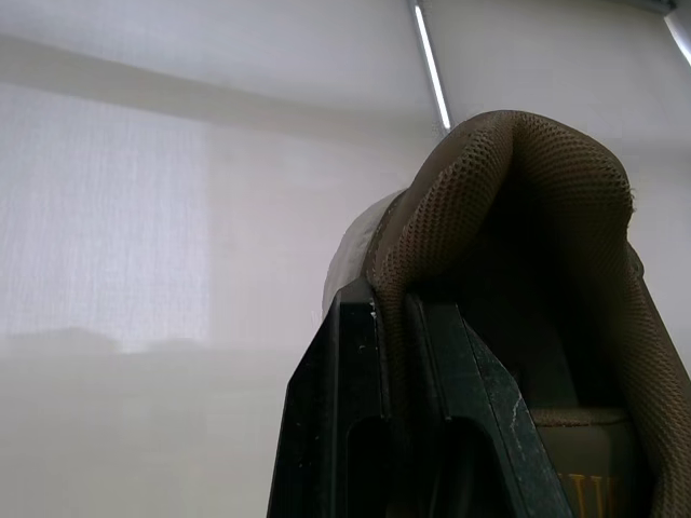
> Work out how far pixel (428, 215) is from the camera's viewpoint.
8.0 centimeters
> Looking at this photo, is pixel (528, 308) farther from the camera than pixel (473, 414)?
yep
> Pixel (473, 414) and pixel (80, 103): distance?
67.9 centimeters
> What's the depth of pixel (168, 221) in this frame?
55.1 centimeters
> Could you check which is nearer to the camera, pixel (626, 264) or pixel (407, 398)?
pixel (407, 398)
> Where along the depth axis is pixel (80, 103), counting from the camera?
57.0 centimeters
